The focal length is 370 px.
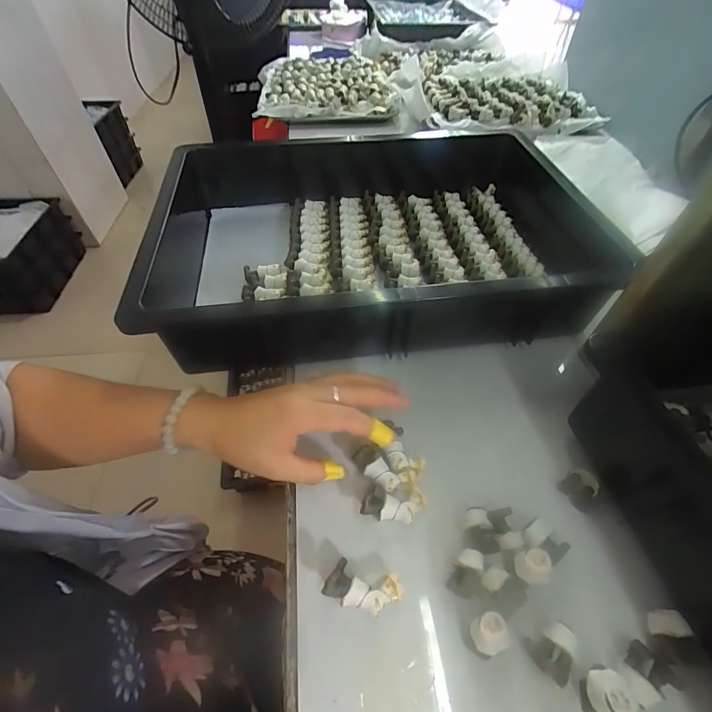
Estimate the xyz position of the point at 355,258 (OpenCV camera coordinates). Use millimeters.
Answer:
(-1, -114, 436)

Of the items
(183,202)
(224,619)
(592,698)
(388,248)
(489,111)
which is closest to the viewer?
(592,698)

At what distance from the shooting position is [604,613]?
23.8 centimetres

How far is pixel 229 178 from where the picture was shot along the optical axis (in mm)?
494

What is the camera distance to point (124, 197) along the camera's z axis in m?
2.145

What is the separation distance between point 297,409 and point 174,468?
2.271 ft

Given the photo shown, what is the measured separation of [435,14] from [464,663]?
156.4 cm

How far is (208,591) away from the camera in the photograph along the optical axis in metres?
0.363

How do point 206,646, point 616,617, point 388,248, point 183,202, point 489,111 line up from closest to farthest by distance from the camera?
point 616,617 → point 206,646 → point 388,248 → point 183,202 → point 489,111

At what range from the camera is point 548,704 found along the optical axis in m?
0.216

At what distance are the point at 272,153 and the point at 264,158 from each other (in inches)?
0.56

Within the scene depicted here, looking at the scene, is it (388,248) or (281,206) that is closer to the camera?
(388,248)

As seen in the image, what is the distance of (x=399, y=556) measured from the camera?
0.263 m

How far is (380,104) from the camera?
756 mm

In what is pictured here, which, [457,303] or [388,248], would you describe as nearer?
[457,303]

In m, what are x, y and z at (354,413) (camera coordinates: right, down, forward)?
(-0.001, 0.040, 0.260)

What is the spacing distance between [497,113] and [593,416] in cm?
63.5

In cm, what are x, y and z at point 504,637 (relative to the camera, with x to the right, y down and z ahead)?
(8.7, 16.5, 21.9)

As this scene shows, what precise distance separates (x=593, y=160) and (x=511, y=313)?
500mm

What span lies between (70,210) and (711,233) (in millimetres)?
2372

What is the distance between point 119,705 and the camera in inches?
8.13

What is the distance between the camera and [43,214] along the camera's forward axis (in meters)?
1.749
